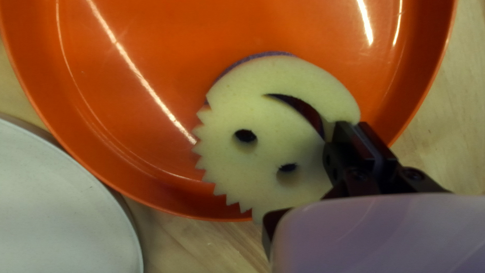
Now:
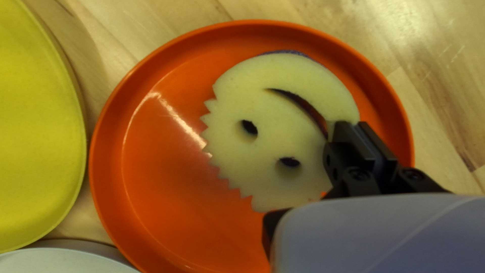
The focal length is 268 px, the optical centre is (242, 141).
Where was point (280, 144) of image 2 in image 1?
moved
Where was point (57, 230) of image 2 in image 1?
out of view
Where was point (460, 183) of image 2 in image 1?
[480, 84]
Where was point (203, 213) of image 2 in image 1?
[164, 90]
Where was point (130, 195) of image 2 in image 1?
[60, 43]
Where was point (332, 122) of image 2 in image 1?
moved
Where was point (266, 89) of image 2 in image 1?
moved
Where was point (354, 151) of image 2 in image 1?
on the gripper
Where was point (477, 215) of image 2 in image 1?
on the gripper
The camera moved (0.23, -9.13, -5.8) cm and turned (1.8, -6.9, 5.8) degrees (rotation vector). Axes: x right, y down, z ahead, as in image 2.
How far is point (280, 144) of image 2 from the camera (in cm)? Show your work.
Same point in image 1: it moved, so can't triangulate
Depth ≈ 16.9 cm
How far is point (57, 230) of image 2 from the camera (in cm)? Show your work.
Same point in image 1: out of view, so can't triangulate
Depth ≈ 25.5 cm
